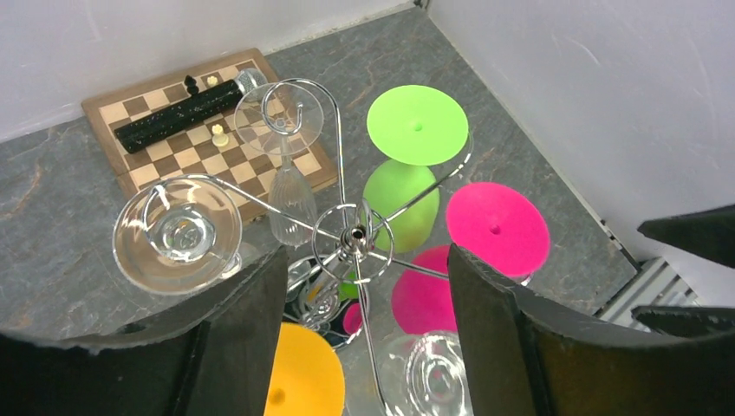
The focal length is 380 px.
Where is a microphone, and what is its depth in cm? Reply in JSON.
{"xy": [144, 132], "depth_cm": 53.6}
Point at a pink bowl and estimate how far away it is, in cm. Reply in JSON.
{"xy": [422, 307], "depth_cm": 33.4}
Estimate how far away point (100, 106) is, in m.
0.567
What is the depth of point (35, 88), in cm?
52.1
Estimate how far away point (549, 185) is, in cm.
71.0
